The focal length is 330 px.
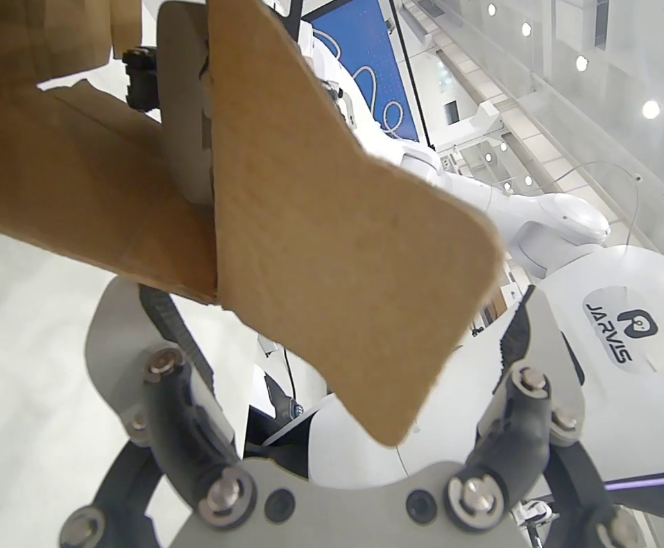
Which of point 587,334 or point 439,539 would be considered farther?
point 587,334

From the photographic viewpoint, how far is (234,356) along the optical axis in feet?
1.527

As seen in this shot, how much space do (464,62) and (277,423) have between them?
6392mm

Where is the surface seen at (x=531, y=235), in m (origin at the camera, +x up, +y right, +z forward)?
(0.062, 0.321, 0.510)

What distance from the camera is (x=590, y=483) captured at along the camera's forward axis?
0.067 m

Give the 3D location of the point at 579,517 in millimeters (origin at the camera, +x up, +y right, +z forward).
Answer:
(-51, 51, 62)

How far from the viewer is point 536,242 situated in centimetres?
50.3

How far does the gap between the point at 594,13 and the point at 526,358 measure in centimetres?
501.0

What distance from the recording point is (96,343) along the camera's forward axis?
3.17 inches

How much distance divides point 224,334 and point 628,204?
4.988 meters

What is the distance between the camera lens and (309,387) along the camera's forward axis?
1.922 meters

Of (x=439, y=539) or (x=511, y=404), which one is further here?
(x=511, y=404)

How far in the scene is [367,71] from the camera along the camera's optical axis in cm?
262.2

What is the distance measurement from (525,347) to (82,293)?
335 mm

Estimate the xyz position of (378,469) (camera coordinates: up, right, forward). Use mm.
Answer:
(-294, 69, 489)

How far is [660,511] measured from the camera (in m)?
0.293

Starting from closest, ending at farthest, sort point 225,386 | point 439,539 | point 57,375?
point 439,539
point 57,375
point 225,386

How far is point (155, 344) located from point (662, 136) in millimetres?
4567

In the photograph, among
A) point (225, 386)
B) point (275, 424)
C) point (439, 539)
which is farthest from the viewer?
point (275, 424)

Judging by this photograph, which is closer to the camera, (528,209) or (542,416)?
(542,416)

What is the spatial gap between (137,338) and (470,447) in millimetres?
465

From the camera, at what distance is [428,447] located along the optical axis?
458 millimetres

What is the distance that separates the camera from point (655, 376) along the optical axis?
0.913 feet
